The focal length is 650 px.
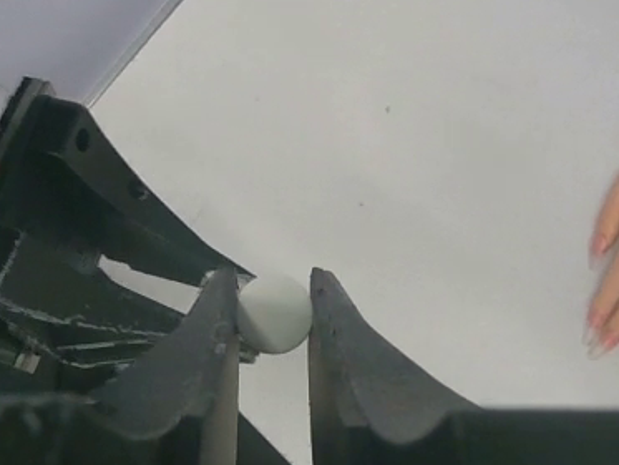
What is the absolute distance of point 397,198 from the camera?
0.53m

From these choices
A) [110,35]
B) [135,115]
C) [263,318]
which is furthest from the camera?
[110,35]

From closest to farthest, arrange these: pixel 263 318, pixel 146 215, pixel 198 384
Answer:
pixel 198 384 < pixel 263 318 < pixel 146 215

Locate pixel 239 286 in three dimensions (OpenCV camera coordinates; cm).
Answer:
(-1.4, 1.1, 13.0)

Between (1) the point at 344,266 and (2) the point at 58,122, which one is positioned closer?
(2) the point at 58,122

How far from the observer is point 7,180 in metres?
0.20

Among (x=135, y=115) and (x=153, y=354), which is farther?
(x=135, y=115)

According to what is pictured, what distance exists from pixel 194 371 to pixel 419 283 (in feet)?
1.37

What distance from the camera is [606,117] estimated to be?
1.607 ft

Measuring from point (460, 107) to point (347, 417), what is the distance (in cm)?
49.5

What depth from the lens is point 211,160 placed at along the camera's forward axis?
60.6cm

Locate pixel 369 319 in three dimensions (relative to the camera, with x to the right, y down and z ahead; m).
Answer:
(0.045, 0.066, 0.498)

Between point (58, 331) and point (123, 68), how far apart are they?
1.732ft

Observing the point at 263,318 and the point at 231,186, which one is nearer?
the point at 263,318

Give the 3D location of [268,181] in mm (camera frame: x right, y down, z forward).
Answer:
(-37, -45, 575)

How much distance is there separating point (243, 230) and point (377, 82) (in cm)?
17.6

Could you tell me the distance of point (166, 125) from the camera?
642 millimetres

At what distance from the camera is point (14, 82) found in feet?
2.19

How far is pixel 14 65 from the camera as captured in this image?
25.82 inches

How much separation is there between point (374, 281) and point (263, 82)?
0.767ft

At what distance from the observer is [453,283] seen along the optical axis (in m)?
0.48

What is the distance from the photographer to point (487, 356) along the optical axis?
46.0 cm

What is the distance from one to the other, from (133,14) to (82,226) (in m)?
0.54
